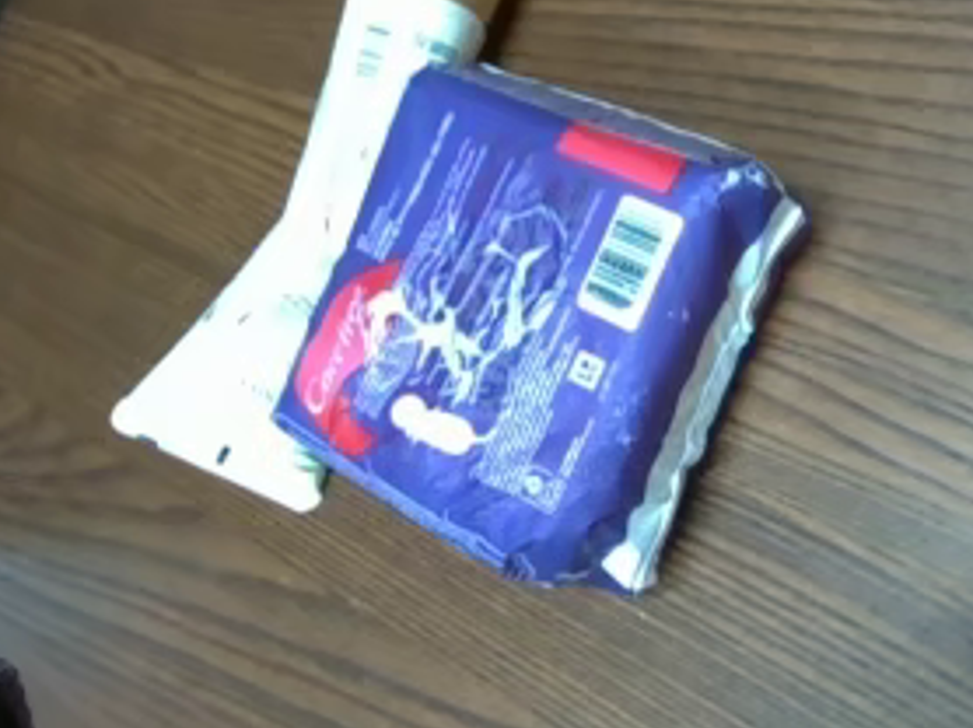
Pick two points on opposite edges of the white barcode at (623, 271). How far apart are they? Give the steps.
Actual span ≈ 3.1 cm
Edges: (604, 316), (653, 207)
Span in pixels = √((653 − 604)² + (316 − 207)²) = 120 px
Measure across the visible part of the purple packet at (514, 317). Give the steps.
Actual span ≈ 12.1 cm
Edges: (347, 246), (718, 403)
Span in pixels = √((718 − 347)² + (403 − 246)²) = 403 px
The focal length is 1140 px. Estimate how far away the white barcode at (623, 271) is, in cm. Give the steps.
Depth = focal length × actual span ÷ span in pixels = 1140 × 3.1 ÷ 120 = 29.4 cm
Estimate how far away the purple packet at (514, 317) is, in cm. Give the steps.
Depth = focal length × actual span ÷ span in pixels = 1140 × 12.1 ÷ 403 = 34.2 cm
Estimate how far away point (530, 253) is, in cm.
31.6
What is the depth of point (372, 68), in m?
0.375
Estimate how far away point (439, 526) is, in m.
0.320
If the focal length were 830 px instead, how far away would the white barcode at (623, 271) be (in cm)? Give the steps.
Depth = focal length × actual span ÷ span in pixels = 830 × 3.1 ÷ 120 = 21.4 cm
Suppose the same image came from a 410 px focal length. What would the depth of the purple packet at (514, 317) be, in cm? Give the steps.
Depth = focal length × actual span ÷ span in pixels = 410 × 12.1 ÷ 403 = 12.3 cm
